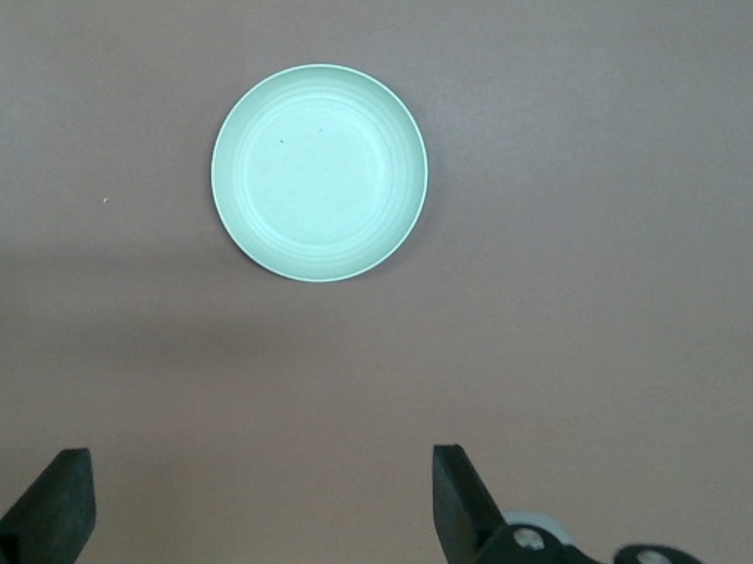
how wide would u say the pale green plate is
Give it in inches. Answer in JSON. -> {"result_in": 9.0}
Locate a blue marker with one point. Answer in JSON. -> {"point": null}
